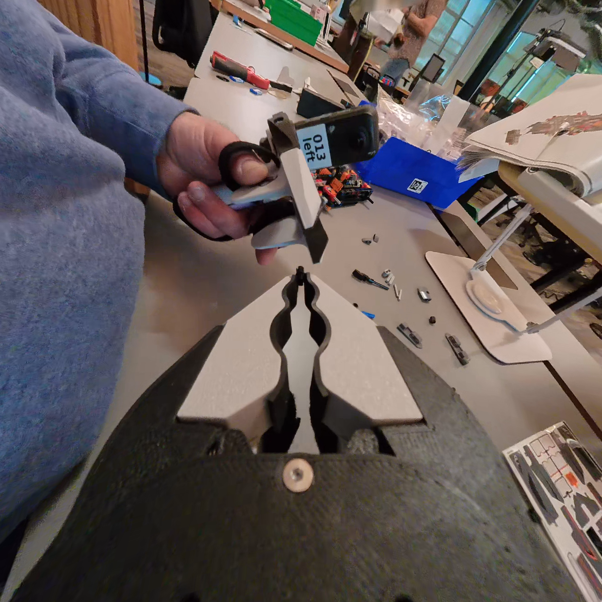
More than 10 cm between the camera and the spot at (191,175)?
[A] No [B] Yes
[B] Yes
In this image, which is closer: the spot at (529,222) or the spot at (528,199)?
[A] the spot at (528,199) [B] the spot at (529,222)
[A] the spot at (528,199)
Going by depth from the camera, is the spot at (119,337) the nearer one relative to the spot at (381,396)?
[A] Yes [B] No
[B] No
how far the spot at (529,222) from the spot at (381,396)
[A] 799 cm [B] 1330 cm [C] 481 cm
[C] 481 cm
Can you tell how far the spot at (534,245) is from the camera?
[A] 690 cm [B] 2603 cm [C] 355 cm [D] 1340 cm
[C] 355 cm
